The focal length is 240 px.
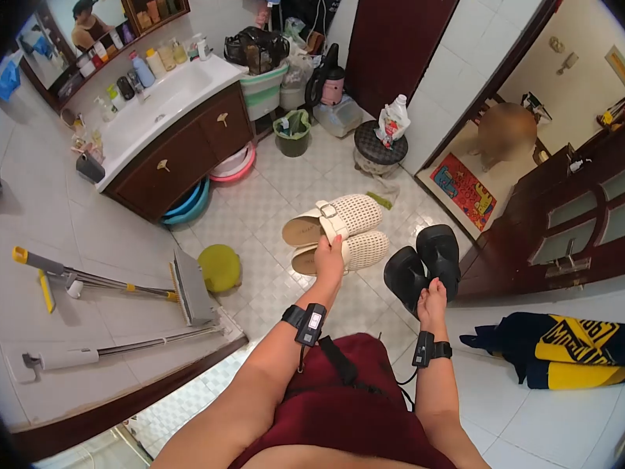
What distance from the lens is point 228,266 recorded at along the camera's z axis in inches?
52.13

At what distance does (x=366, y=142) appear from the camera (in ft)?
4.23

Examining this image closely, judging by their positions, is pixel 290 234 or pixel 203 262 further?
pixel 203 262

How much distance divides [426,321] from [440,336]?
55mm

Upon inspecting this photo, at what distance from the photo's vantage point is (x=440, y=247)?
0.54m

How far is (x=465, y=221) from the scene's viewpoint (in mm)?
1425

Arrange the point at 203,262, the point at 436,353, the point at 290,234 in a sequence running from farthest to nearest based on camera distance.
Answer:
the point at 203,262 > the point at 290,234 > the point at 436,353

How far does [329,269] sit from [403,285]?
25.4 cm

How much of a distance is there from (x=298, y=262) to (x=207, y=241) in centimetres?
108.7

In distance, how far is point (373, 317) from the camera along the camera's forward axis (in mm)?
1306

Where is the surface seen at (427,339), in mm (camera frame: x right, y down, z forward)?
(218, 201, 392)

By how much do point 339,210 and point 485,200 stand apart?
156.8cm

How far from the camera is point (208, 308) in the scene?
87.8 cm

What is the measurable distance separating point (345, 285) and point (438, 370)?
105.8cm

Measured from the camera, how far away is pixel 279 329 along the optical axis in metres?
0.38

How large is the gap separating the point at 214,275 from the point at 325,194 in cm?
84.8

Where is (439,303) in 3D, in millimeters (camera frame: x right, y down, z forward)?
(286, 155, 474)

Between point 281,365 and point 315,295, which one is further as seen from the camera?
point 315,295

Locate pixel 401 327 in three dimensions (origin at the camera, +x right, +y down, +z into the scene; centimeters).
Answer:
(49.9, 52.6, 122.6)

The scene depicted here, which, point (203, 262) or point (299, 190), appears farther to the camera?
point (299, 190)

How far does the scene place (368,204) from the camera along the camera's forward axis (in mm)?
560

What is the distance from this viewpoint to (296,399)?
0.27 meters

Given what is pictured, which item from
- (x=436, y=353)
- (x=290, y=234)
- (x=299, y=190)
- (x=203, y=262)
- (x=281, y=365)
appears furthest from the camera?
(x=299, y=190)
